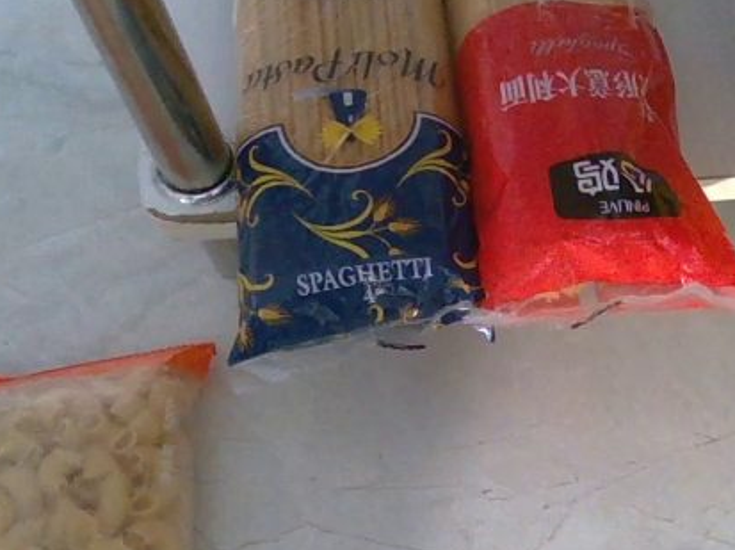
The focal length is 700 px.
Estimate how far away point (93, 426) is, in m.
0.236
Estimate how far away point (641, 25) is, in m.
0.237
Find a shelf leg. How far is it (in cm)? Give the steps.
Pixel: (136, 57)
Endpoints: (110, 74), (180, 39)
Size in the image = √((180 − 110)² + (74 − 39)²) = 78 px
True size ≈ 2.1 cm
Depth = focal length × true size / size in the image = 700 × 2.1 / 78 = 18.8 cm
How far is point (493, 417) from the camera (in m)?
0.285
